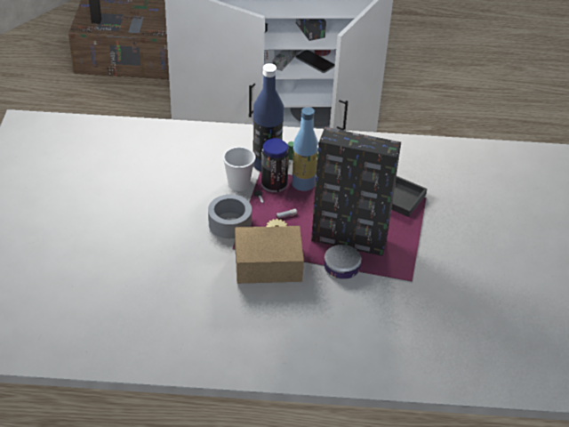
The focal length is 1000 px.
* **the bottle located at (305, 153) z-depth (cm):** 244
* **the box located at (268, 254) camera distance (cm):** 226
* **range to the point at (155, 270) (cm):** 231
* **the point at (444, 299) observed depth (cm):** 228
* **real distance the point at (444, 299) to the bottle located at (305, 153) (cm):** 49
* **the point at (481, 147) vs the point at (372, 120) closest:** point at (481, 147)
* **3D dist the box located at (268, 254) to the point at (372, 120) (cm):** 184
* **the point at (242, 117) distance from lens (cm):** 377
